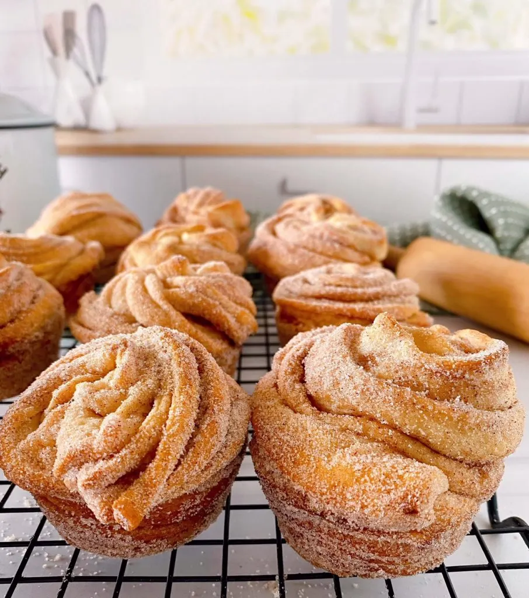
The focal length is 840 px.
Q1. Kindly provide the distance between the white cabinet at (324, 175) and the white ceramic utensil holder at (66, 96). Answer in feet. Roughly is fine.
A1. ~2 ft

